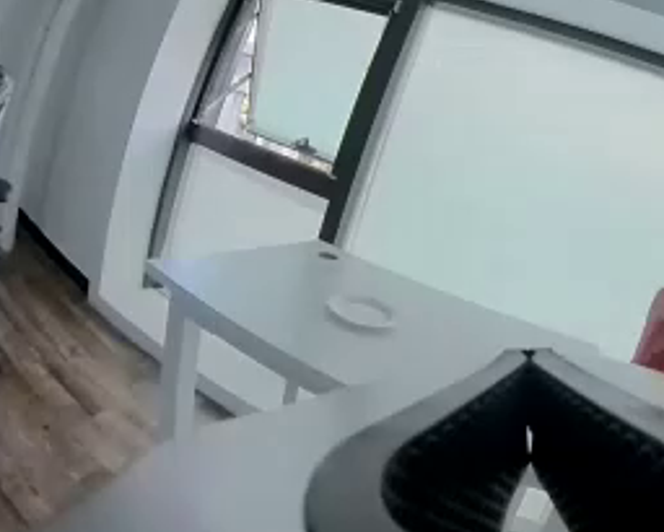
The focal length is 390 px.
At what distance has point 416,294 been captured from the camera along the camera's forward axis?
106.6 cm

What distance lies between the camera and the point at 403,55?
1.403 m

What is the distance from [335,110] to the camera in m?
1.809

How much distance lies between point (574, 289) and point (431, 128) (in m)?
0.837

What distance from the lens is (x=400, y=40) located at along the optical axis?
4.513 feet

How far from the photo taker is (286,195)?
1.789m

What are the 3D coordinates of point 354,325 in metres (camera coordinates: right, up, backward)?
(0.040, -0.116, -0.819)

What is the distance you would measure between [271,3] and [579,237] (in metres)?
1.859

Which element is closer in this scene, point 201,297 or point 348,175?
point 201,297

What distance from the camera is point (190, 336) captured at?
2.815 ft

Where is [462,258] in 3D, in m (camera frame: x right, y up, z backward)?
(0.480, 0.017, -1.457)

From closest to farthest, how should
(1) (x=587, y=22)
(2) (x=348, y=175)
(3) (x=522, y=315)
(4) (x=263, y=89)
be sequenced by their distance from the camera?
1. (1) (x=587, y=22)
2. (3) (x=522, y=315)
3. (2) (x=348, y=175)
4. (4) (x=263, y=89)

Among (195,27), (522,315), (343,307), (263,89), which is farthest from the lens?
(263,89)

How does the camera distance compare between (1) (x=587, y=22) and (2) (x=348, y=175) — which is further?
(2) (x=348, y=175)

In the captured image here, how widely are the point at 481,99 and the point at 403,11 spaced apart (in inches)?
19.24

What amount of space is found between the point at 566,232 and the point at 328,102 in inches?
48.73

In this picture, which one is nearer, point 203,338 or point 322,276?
point 322,276

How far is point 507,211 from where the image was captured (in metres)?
1.346

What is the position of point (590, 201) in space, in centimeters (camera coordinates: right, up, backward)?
(90.2, 20.1, -118.9)

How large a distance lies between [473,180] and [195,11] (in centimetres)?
145.9

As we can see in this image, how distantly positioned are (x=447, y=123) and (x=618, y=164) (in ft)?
2.262

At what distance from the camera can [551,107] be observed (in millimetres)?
1201

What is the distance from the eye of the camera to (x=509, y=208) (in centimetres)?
134.0
